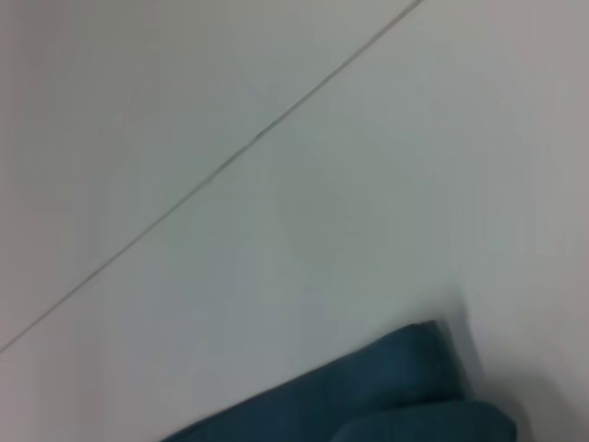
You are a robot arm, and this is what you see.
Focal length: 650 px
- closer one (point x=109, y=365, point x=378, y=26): point x=378, y=26
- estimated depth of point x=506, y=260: 235 mm
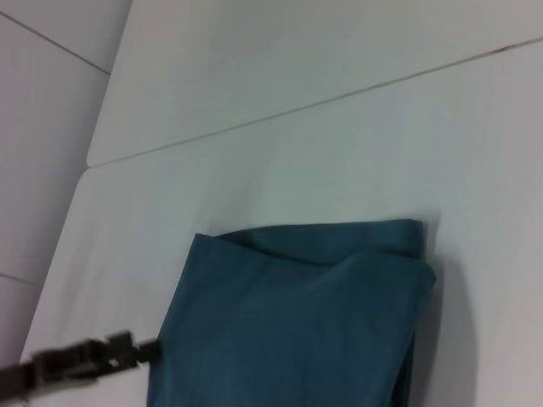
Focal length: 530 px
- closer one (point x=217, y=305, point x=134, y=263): point x=217, y=305
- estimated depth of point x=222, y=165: 617 mm
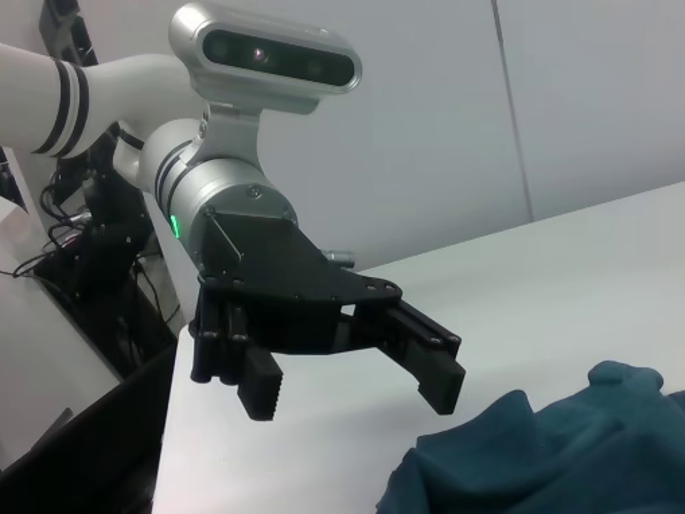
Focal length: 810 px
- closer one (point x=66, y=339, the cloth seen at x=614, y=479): the cloth seen at x=614, y=479
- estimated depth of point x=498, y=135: 901 mm
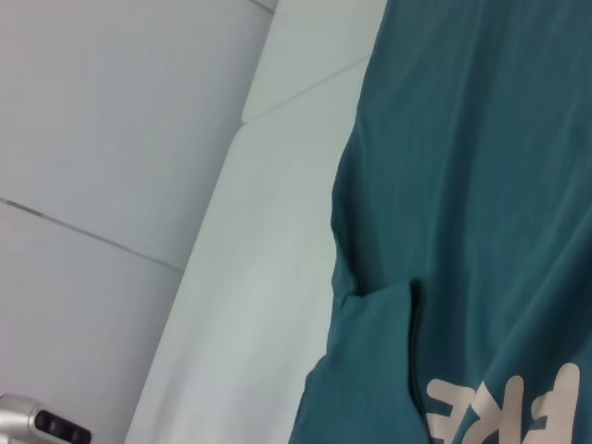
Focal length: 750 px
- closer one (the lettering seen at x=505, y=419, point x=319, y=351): the lettering seen at x=505, y=419
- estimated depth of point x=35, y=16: 977 mm
